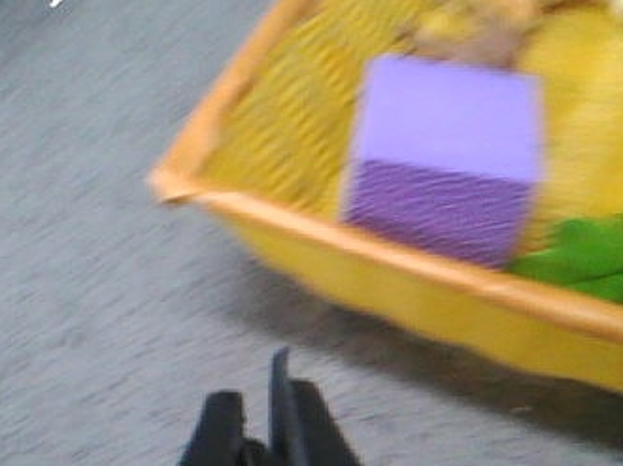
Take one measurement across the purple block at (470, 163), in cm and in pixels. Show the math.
True span ~ 6.2 cm
Opposite edges: (353, 139), (538, 177)
Span in the image = sqrt((538 - 353)**2 + (177 - 139)**2) = 189 px
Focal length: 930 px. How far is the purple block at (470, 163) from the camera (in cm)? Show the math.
Distance = focal length * true span / span in the image = 930 * 6.2 / 189 = 30.5 cm
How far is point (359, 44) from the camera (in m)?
0.436
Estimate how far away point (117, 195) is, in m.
0.406
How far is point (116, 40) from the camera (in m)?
0.487
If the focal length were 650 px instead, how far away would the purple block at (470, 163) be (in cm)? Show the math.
Distance = focal length * true span / span in the image = 650 * 6.2 / 189 = 21.3 cm
